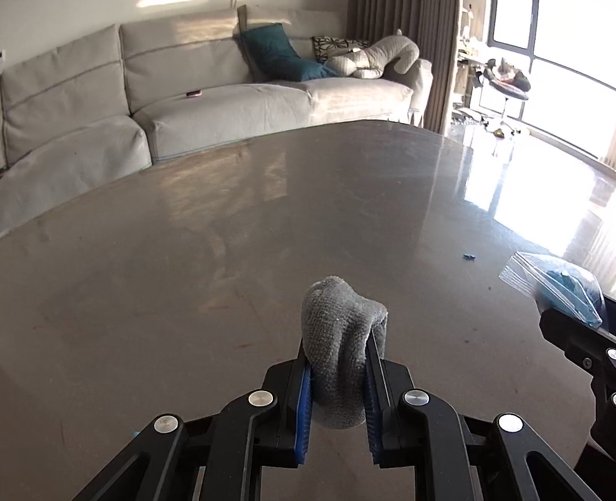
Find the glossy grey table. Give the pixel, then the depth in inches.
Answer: (183,257), 11.6 inches
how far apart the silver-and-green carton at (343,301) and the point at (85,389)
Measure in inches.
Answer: I can't tell, because I don't see any silver-and-green carton.
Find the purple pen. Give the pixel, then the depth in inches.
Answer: This photo doesn't show any purple pen.
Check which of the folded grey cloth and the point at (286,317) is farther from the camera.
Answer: the point at (286,317)
